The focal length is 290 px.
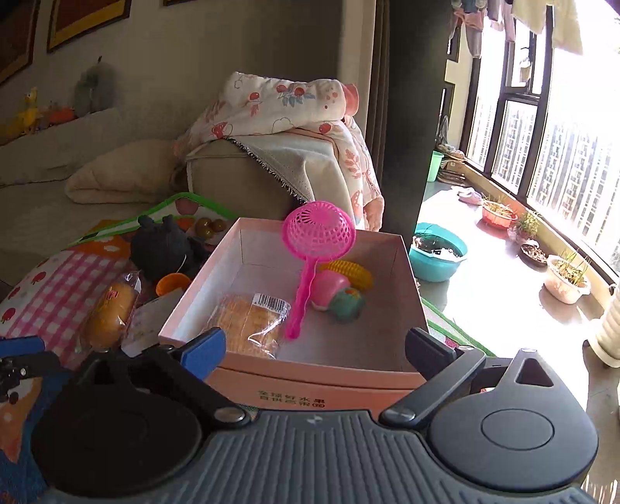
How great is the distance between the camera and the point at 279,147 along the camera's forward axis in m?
0.419

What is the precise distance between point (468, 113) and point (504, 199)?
56.01 inches

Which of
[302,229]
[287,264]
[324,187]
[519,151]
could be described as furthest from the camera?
[519,151]

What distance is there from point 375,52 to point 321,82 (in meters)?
0.332

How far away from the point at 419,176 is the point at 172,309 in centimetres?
95.6

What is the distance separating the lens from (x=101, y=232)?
1.355 ft

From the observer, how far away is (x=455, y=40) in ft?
7.667

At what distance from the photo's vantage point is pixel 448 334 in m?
0.306

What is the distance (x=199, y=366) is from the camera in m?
0.098

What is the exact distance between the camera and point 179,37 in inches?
35.50

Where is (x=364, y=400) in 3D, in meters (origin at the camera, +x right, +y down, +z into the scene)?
(0.035, 0.097, 0.183)

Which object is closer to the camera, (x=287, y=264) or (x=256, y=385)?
(x=256, y=385)

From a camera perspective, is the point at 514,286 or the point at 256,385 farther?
the point at 514,286

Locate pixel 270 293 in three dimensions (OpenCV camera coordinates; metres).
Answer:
(-0.050, 0.036, 0.323)

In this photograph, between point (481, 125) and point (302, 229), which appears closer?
point (302, 229)

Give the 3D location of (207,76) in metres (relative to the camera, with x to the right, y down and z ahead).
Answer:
(-0.471, -0.809, 1.016)

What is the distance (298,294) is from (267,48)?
116.4 cm

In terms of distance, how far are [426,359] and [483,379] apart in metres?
0.032

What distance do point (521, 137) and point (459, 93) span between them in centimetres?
119.9

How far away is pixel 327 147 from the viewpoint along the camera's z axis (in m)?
0.446

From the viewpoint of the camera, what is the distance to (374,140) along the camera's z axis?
769 millimetres

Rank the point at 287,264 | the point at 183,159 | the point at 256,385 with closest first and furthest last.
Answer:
the point at 256,385
the point at 287,264
the point at 183,159

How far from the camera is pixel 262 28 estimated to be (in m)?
0.914
